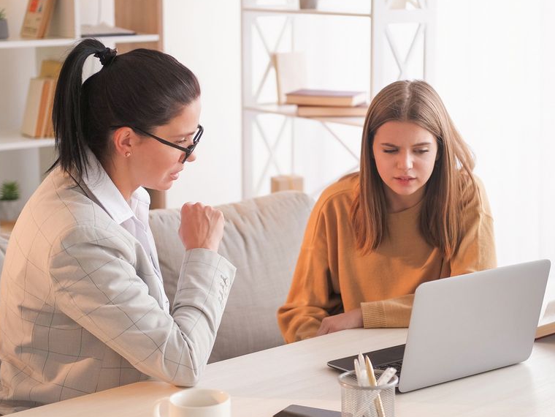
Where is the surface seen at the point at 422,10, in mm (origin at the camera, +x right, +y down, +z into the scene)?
(509, -694, 3154)

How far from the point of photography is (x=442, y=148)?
1.99 m

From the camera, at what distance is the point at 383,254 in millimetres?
2031

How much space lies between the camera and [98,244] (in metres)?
1.49

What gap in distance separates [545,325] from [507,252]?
6.06 feet

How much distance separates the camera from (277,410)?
142cm

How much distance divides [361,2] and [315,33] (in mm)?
334

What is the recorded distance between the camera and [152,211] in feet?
7.74

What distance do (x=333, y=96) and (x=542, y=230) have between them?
3.09ft

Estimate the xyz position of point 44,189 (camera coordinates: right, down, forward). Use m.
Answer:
(-0.41, -0.03, 1.59)

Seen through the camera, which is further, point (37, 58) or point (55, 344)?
point (37, 58)

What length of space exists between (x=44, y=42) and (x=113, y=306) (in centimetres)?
213

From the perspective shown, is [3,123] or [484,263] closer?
[484,263]

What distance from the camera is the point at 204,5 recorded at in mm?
4432

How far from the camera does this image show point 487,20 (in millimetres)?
3463

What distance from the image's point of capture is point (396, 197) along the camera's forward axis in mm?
2049

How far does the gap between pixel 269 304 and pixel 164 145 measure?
90 cm

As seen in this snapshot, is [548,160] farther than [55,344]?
Yes

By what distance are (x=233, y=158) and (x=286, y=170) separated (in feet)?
0.97

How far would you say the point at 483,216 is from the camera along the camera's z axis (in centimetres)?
199

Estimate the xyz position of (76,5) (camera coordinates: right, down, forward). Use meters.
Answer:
(-0.75, -0.75, 3.37)

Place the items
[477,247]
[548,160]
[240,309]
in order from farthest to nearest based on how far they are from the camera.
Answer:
[548,160] → [240,309] → [477,247]

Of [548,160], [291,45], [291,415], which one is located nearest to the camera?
[291,415]
